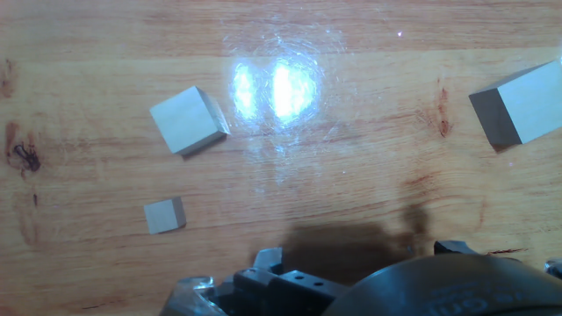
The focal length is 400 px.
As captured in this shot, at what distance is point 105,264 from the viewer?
0.430m

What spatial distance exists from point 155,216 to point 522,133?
0.357 meters

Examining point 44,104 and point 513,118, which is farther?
point 44,104

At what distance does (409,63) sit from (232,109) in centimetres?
19.5

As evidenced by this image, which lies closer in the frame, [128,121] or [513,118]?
[513,118]

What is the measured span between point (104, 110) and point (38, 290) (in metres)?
0.209

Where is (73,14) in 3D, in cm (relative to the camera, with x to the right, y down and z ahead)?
(-22.6, -15.5, 42.3)

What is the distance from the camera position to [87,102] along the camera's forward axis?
16.77 inches

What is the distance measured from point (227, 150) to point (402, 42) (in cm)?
21.8

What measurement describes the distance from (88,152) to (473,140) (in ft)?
1.350

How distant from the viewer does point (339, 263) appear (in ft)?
1.404

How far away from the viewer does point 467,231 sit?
427 mm

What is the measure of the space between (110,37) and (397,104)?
313 mm

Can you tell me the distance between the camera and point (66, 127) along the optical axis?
42.7 cm

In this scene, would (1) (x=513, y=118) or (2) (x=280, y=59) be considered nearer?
(1) (x=513, y=118)

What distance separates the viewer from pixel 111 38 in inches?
16.69

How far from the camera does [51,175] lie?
16.86 inches

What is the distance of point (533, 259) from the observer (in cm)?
42.7

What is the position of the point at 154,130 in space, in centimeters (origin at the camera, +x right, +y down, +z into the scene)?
(-14.1, -3.2, 42.6)

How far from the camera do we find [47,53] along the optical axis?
1.392 feet

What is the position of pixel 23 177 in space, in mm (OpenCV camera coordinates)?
(-283, 18, 429)
